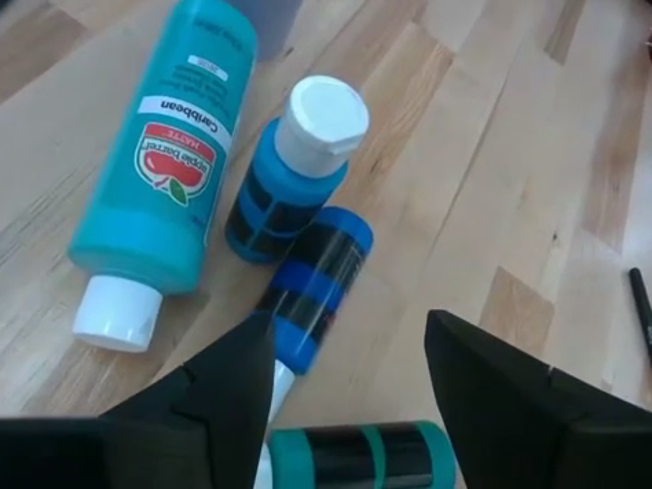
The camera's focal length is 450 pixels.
How far into the scene is the dark blue bottle @ 319,286, counting from the camera?
[A] 9.2 cm [B] 39.9 cm [C] 19.2 cm
[C] 19.2 cm
Side offset from my fingertips to the big teal bottle @ 164,158?
[A] right by 7.0 cm [B] left by 7.0 cm
[B] left by 7.0 cm
Check whether the end effector's approach axis comes within 5 cm of the green bottle @ 356,455.
[A] Yes [B] No
[B] No
Please say if the dark blue bottle @ 319,286 is on the left or right of the tool.
[A] left [B] right
[A] left
Across and up/down, how far is the small blue white-capped bottle @ 293,168 from where the TCP is pointing?
[A] left by 1.9 cm; up by 2.8 cm [B] left by 1.9 cm; down by 2.8 cm
[A] left by 1.9 cm; up by 2.8 cm
In the image seen by the wrist camera, must the arm shift upward or downward to aim at the big teal bottle @ 164,158?
[A] up [B] down
[A] up
What distance along the pointing axis separates the jaws from the small blue white-capped bottle @ 293,168?
[A] 5.6 cm [B] 8.5 cm [C] 3.7 cm [D] 2.5 cm
[A] 5.6 cm
